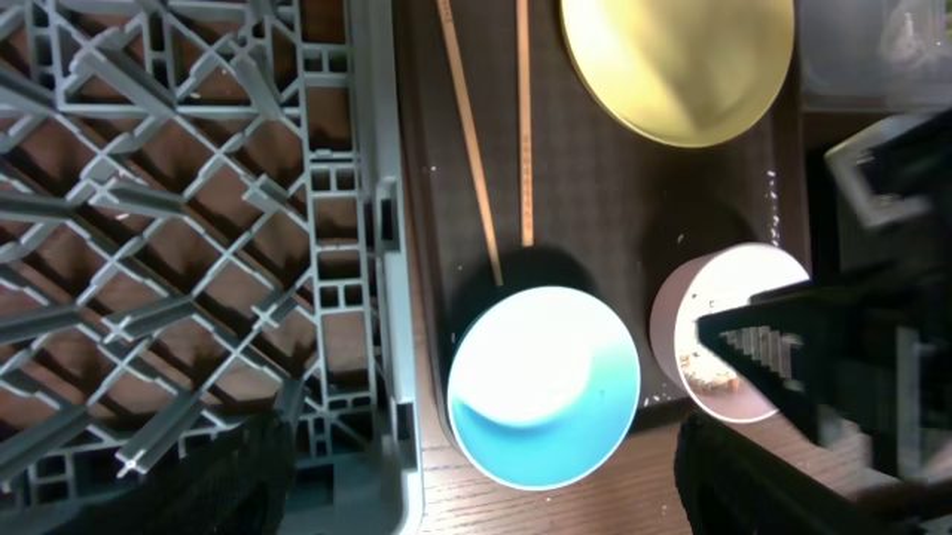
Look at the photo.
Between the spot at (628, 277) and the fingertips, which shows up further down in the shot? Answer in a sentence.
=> The fingertips are further down in the shot.
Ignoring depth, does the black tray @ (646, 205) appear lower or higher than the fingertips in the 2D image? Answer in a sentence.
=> The black tray @ (646, 205) is higher in the 2D image.
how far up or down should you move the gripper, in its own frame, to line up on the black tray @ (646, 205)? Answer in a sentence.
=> It's 3.9 centimetres down.
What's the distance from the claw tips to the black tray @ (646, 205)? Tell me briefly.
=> My estimate: 28.7 centimetres.
